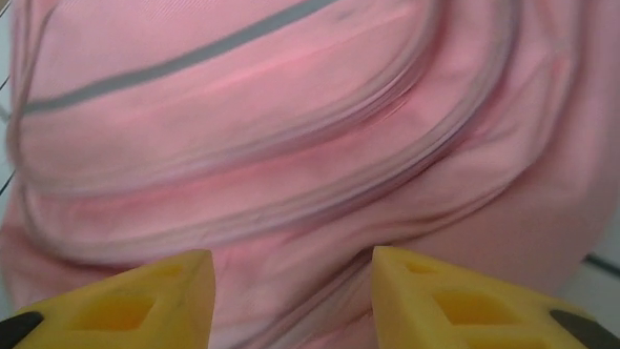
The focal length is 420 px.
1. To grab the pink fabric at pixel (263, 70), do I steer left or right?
left
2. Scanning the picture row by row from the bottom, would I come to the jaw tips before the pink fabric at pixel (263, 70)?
yes
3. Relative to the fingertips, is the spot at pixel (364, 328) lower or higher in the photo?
lower
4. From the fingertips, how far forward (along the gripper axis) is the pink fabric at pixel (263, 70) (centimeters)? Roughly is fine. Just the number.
9
